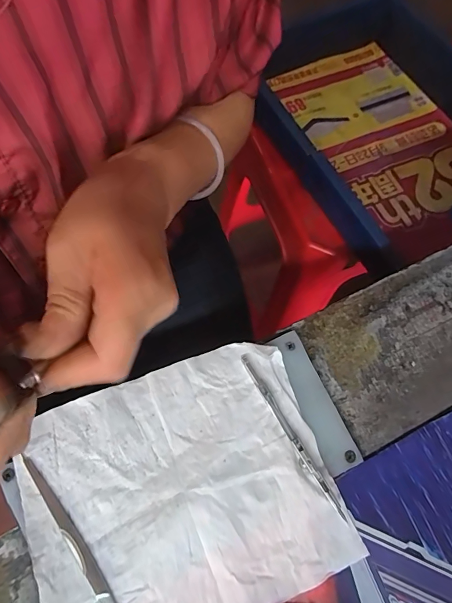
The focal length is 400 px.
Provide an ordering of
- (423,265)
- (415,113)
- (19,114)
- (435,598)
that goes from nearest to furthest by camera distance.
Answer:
(19,114) < (435,598) < (423,265) < (415,113)

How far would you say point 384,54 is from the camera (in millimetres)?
653

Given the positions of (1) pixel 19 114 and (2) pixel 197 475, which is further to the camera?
(2) pixel 197 475

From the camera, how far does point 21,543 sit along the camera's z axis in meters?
0.22

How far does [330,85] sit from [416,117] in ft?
0.45

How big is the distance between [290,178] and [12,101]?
16.26 inches

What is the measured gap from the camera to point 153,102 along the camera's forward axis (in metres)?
0.23

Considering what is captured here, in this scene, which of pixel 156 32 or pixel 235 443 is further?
pixel 235 443

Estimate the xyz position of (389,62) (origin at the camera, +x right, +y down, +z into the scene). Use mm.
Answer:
(259, -377, 645)

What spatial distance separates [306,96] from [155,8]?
474 millimetres

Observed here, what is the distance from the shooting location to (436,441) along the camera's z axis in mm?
255

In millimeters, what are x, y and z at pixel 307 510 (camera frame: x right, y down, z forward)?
(47, 122, 226)

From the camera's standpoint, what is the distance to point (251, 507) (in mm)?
227

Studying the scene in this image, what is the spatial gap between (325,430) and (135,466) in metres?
0.12

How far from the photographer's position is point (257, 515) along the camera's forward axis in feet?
0.74

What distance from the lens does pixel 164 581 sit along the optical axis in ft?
0.69

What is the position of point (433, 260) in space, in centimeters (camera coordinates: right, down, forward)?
(16.1, -3.1, 30.9)

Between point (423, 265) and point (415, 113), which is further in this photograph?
point (415, 113)

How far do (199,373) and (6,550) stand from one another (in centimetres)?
14.8

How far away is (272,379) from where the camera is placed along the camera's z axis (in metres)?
0.26

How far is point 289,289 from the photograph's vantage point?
0.59 metres

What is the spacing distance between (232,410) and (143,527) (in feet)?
0.27

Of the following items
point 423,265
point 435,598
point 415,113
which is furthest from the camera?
point 415,113
